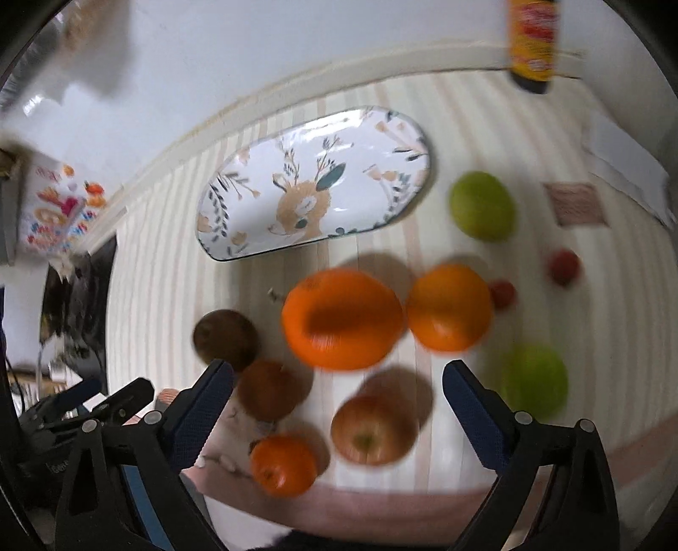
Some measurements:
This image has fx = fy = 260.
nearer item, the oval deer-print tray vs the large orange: the large orange
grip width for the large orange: 0.082 m
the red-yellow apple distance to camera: 0.147 m
